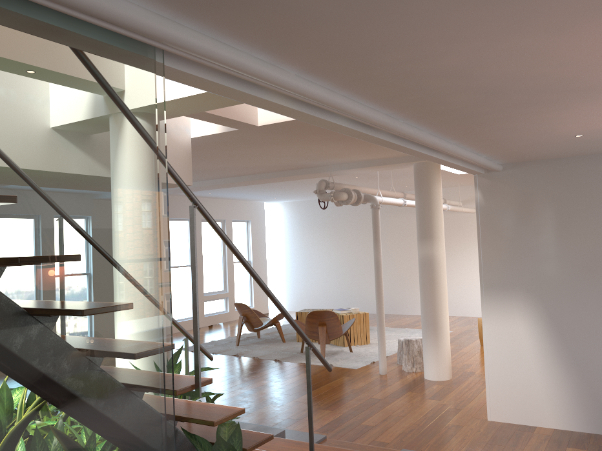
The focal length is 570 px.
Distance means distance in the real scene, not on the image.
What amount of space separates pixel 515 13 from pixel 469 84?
0.77 meters

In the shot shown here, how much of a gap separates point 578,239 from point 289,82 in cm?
375

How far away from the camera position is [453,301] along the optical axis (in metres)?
12.5

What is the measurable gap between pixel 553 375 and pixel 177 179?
4.23 m

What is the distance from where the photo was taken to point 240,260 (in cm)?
237

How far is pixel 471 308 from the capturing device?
40.3ft

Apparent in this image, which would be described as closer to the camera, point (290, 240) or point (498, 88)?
point (498, 88)

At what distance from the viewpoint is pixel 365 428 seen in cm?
520

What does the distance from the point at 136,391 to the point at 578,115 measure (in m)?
2.84

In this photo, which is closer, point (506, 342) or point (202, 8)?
point (202, 8)

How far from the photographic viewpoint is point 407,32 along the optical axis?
1826mm

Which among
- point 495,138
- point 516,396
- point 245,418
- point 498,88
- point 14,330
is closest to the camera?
point 14,330

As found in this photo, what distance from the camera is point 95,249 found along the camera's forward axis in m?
1.47

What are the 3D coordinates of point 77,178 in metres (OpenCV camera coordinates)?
(-0.56, -0.12, 1.43)

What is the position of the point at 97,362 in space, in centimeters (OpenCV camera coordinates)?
(-52, 35, 145)

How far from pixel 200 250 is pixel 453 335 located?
5545 mm

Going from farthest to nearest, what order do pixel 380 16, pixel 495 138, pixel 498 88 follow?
pixel 495 138
pixel 498 88
pixel 380 16

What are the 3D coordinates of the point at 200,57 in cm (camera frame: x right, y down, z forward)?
(-31, -52, 176)

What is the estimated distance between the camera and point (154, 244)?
1.64 metres

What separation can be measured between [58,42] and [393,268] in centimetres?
1220

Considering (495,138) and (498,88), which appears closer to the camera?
(498,88)

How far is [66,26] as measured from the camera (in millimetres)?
1424

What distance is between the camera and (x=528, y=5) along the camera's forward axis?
1.65 m
